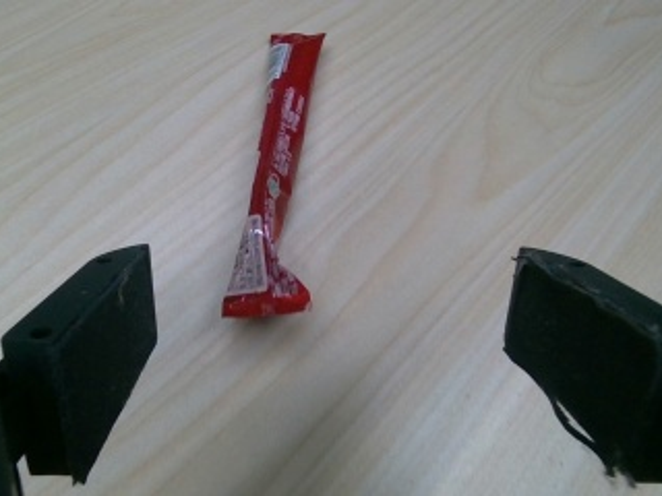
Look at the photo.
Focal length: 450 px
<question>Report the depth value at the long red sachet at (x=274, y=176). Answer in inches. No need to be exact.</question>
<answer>Roughly 6 inches from the viewpoint.</answer>
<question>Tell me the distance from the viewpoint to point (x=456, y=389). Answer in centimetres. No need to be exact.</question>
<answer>Looks like 15 centimetres.</answer>
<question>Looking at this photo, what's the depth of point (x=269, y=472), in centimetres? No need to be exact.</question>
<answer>It's roughly 13 centimetres from the lens.</answer>
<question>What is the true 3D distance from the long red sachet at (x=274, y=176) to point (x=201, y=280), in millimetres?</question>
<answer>46 millimetres</answer>
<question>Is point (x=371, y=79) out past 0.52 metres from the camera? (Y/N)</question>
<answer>N</answer>
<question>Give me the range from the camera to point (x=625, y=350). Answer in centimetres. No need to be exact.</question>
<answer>About 7 centimetres from the camera.</answer>
